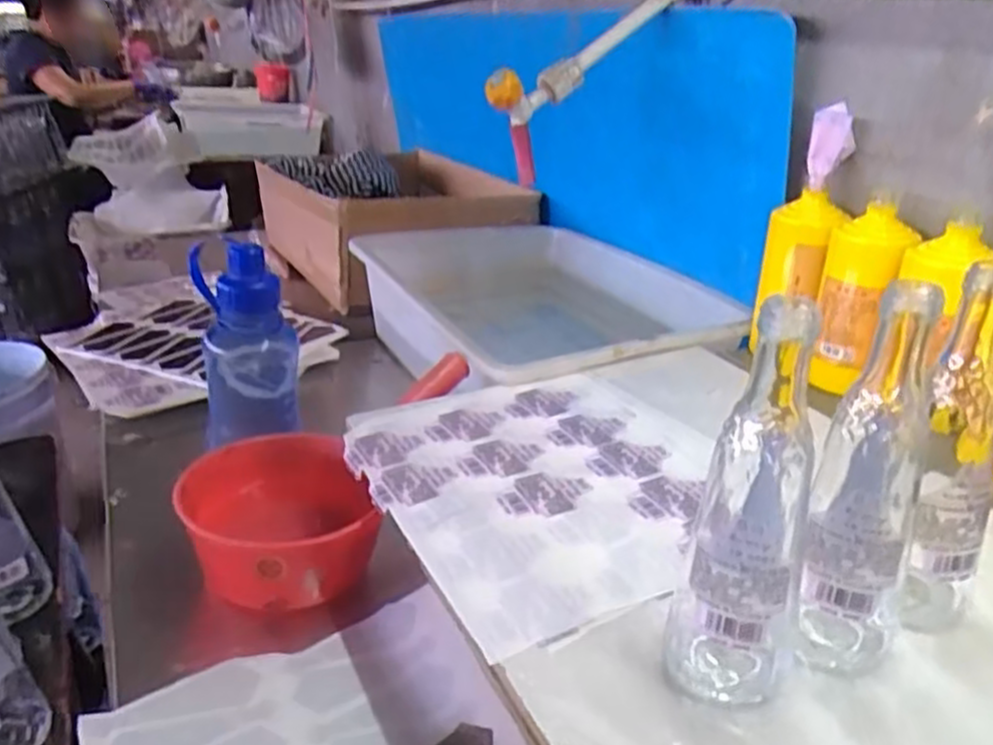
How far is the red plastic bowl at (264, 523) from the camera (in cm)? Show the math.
Opposite edges: (176, 515), (382, 515)
Physical size ≈ 17.8 cm
Size in the image = 382 - 176 = 206 px
Focal length ≈ 770 px
Distance = focal length * physical size / size in the image = 770 * 17.8 / 206 = 66.5 cm
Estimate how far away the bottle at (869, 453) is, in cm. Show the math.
Opposite edges: (902, 279), (837, 673)
Physical size ≈ 20.8 cm
Size in the image = sqrt((902 - 837)^2 + (673 - 279)^2) = 399 px
Distance = focal length * physical size / size in the image = 770 * 20.8 / 399 = 40.1 cm
